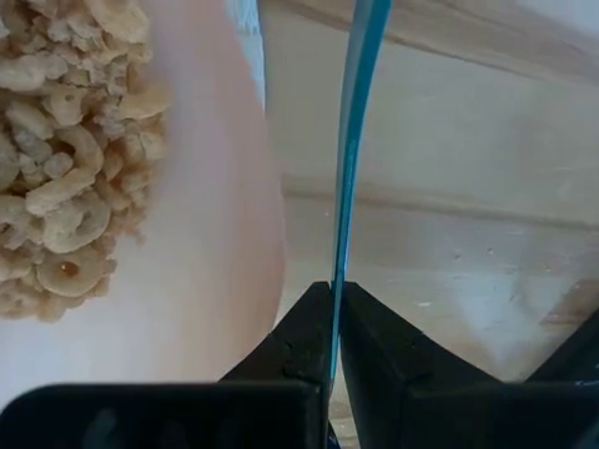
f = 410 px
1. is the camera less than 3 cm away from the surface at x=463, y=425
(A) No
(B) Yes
A
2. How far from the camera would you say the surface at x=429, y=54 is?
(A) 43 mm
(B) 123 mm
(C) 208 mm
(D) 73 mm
B
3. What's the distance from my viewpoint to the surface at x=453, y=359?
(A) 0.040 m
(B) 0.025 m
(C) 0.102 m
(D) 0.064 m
D
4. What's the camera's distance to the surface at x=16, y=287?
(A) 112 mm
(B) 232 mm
A
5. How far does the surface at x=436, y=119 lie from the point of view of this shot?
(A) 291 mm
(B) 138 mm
B
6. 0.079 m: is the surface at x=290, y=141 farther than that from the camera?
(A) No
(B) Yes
B
